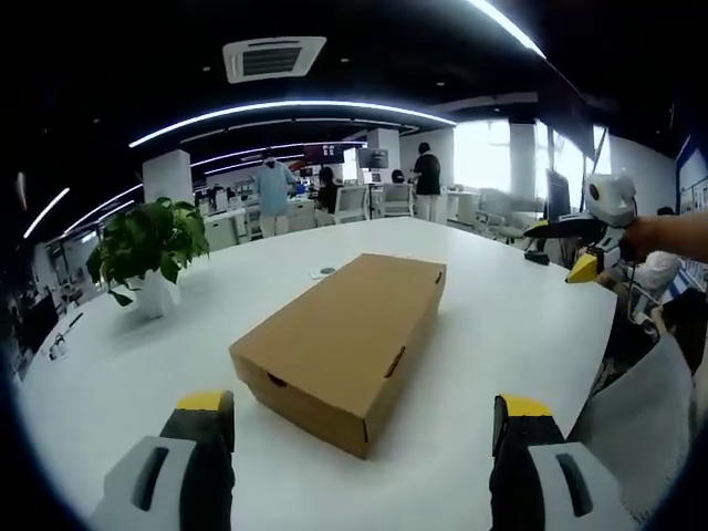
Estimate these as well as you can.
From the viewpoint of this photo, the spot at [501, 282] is 50 centimetres away.
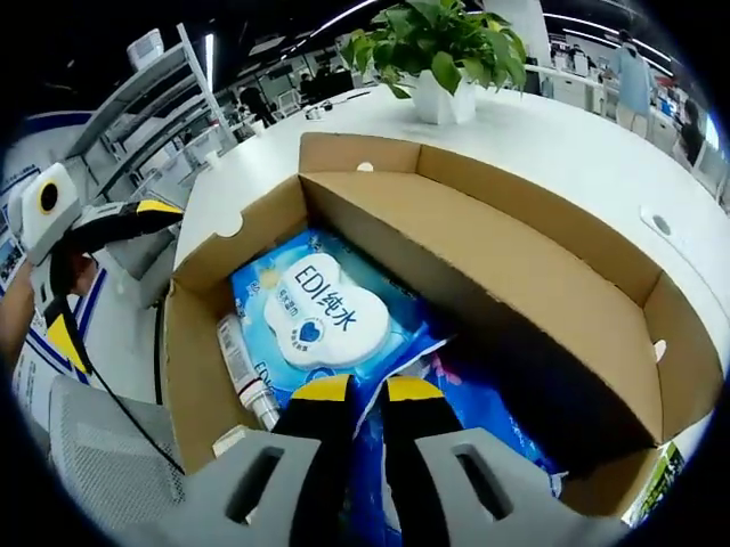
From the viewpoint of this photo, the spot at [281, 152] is 61 centimetres away.
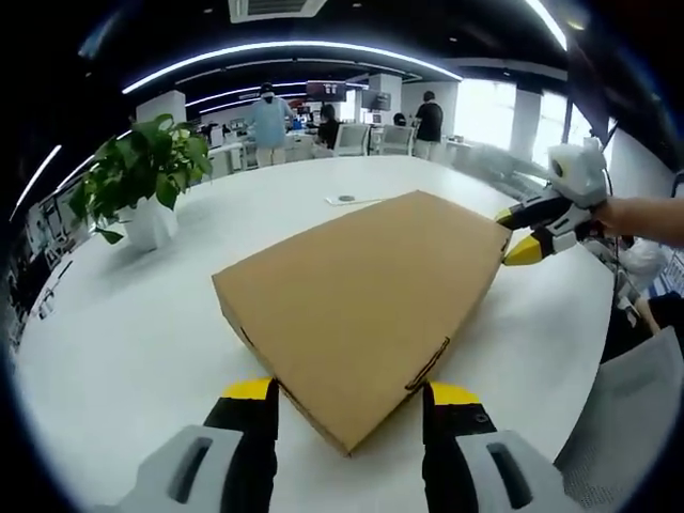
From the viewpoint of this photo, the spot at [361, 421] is 8 centimetres away.
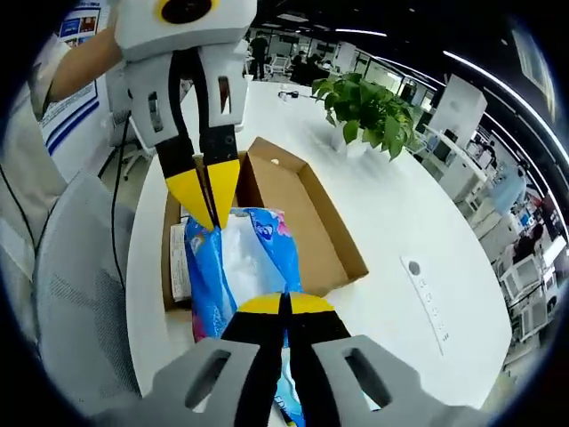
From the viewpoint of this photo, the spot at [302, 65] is 239 centimetres away.
